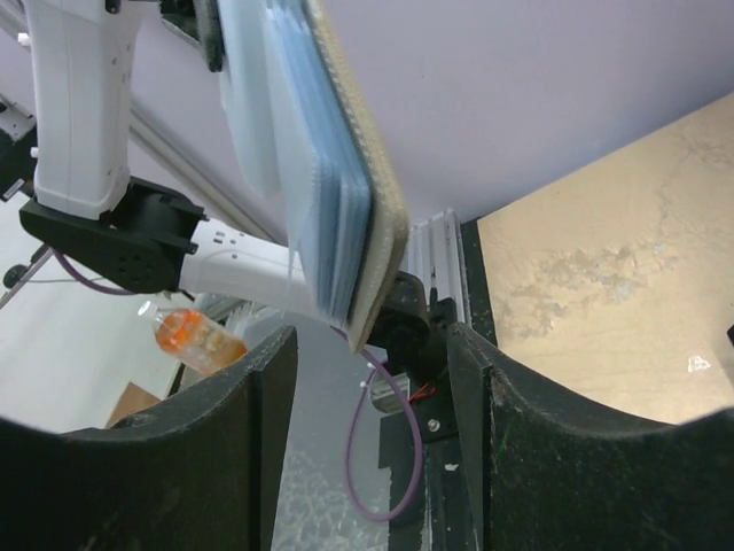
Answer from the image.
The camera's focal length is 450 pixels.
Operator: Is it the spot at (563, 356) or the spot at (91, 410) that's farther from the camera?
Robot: The spot at (91, 410)
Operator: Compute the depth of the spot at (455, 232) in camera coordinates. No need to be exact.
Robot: 0.72 m
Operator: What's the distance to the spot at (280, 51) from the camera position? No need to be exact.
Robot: 0.12 m
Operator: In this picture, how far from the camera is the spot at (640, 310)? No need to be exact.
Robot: 0.46 m
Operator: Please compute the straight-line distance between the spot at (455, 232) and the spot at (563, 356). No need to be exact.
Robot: 0.30 m
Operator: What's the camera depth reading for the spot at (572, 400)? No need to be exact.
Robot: 0.08 m
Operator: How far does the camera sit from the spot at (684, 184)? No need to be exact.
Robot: 0.51 m
